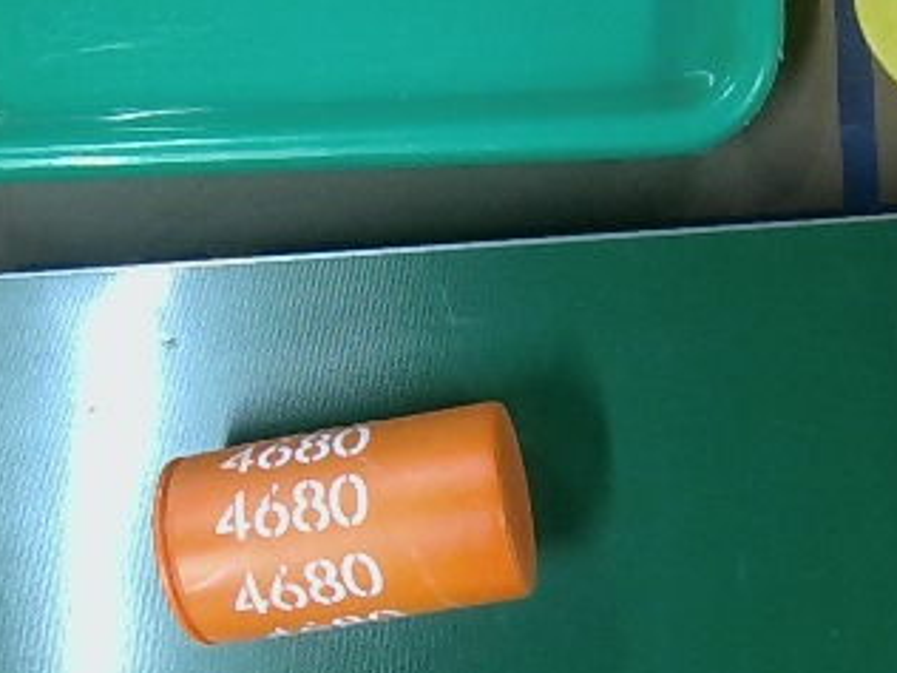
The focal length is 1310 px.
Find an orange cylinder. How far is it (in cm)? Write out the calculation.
Position in the image: (339, 526)
Edge pixels: (157, 556), (527, 496)
Span in pixels = √((527 − 157)² + (556 − 496)²) = 375 px
Actual span ≈ 8.7 cm
Distance = focal length × actual span ÷ span in pixels = 1310 × 8.7 ÷ 375 = 30.4 cm
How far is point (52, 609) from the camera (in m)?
0.343
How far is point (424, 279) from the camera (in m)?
0.318
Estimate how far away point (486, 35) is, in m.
0.369
